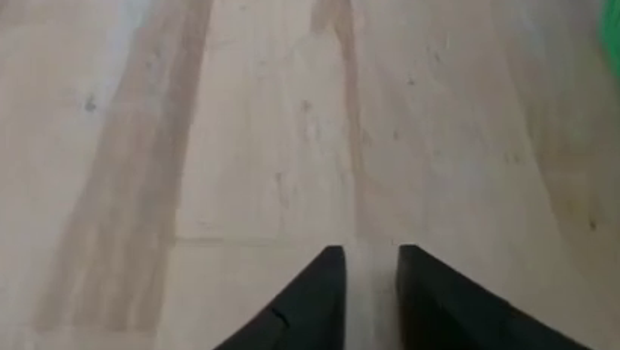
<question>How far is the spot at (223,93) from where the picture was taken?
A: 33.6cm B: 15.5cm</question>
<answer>B</answer>
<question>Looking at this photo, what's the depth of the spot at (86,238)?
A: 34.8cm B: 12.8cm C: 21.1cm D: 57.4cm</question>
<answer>B</answer>
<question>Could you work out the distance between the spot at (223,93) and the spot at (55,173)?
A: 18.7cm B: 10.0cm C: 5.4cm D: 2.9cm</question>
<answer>C</answer>
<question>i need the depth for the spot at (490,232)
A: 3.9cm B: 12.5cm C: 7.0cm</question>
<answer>B</answer>
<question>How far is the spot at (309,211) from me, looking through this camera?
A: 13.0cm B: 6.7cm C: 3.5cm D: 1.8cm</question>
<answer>A</answer>
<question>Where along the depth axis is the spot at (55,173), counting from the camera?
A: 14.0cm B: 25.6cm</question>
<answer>A</answer>
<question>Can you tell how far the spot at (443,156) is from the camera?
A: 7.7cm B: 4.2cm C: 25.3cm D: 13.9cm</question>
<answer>D</answer>
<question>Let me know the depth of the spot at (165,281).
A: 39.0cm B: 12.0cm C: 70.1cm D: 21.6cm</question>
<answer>B</answer>
